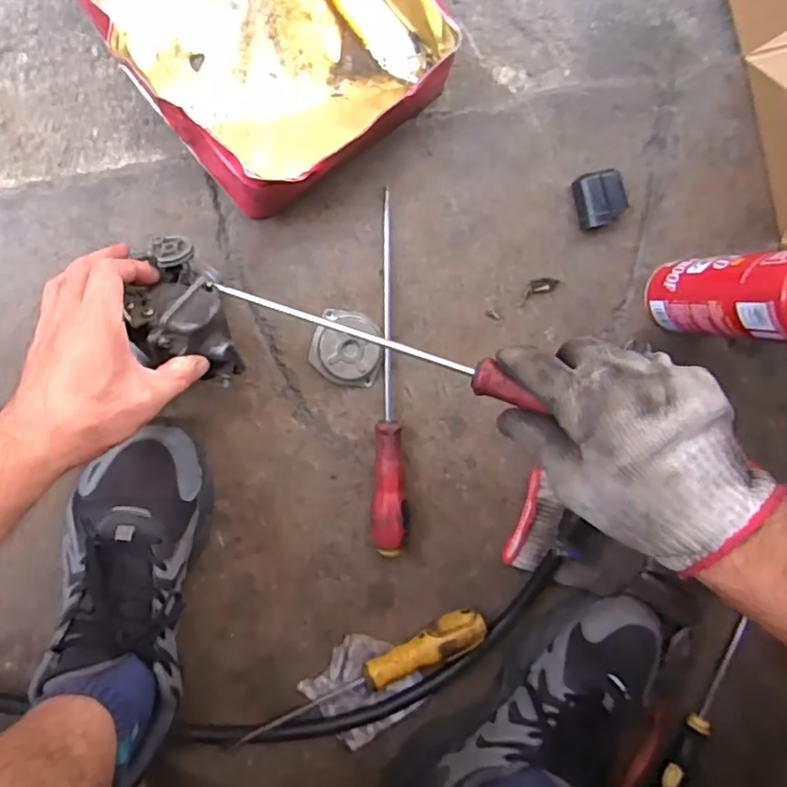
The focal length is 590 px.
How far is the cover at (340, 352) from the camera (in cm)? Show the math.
Edges: (343, 309), (343, 387)
Physical span across the view ≈ 6.6 cm
Span in the image = 387 - 309 = 78 px
Distance = focal length * physical span / span in the image = 590 * 6.6 / 78 = 49.9 cm
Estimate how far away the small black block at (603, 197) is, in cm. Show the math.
Edges: (593, 172), (606, 228)
Physical span across the view ≈ 5.0 cm
Span in the image = sqrt((606 - 593)^2 + (228 - 172)^2) = 57 px
Distance = focal length * physical span / span in the image = 590 * 5.0 / 57 = 51.8 cm
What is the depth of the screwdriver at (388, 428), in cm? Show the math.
Edges: (388, 187), (386, 558)
Physical span across the view ≈ 31.5 cm
Span in the image = sqrt((388 - 386)^2 + (558 - 187)^2) = 371 px
Distance = focal length * physical span / span in the image = 590 * 31.5 / 371 = 50.1 cm
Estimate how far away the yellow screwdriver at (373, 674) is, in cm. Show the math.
Edges: (234, 747), (466, 609)
Physical span across the view ≈ 23.9 cm
Span in the image = sqrt((466 - 234)^2 + (747 - 609)^2) = 270 px
Distance = focal length * physical span / span in the image = 590 * 23.9 / 270 = 52.2 cm
